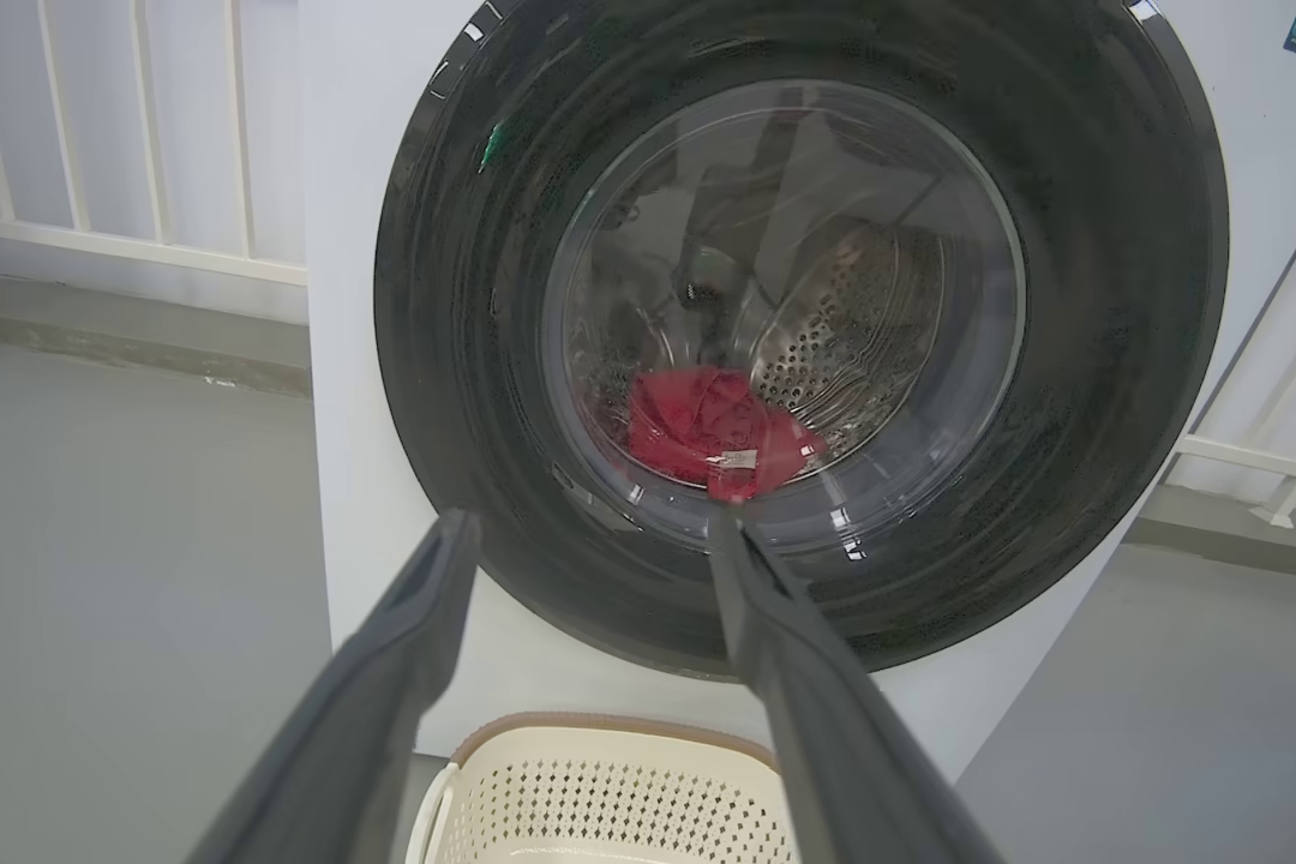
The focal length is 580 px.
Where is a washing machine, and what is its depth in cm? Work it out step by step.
Position in the image: (923, 217)
Edge pixels: (315, 390), (1207, 390)
Size in the image = 1207 - 315 = 892 px
Actual size ≈ 52.8 cm
Depth = focal length × actual size / size in the image = 580 × 52.8 / 892 = 34.3 cm
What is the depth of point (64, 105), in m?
0.87
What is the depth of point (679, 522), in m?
0.42
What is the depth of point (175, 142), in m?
0.90
